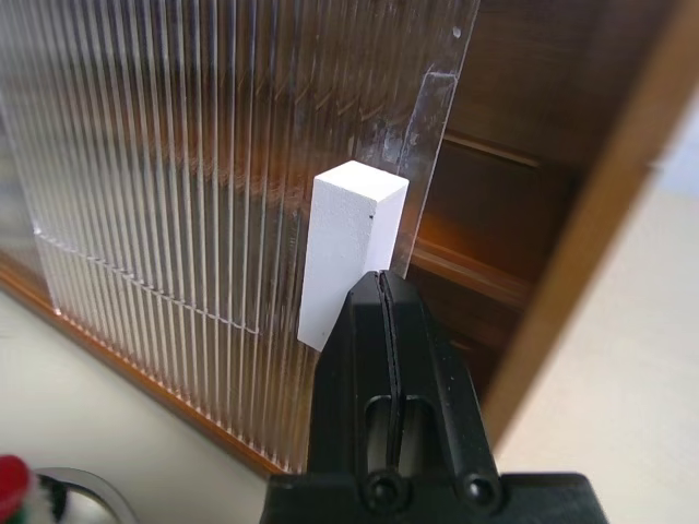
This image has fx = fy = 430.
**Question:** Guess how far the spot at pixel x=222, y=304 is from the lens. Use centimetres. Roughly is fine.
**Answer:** approximately 18 cm

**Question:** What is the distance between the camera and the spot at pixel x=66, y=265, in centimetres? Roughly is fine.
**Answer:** approximately 23 cm

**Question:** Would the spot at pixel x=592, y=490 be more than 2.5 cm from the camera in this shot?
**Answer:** yes

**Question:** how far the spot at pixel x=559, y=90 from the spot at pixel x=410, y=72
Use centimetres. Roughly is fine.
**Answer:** approximately 4 cm

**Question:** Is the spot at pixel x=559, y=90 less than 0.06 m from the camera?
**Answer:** no

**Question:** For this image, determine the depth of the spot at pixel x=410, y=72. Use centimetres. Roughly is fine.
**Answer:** approximately 11 cm

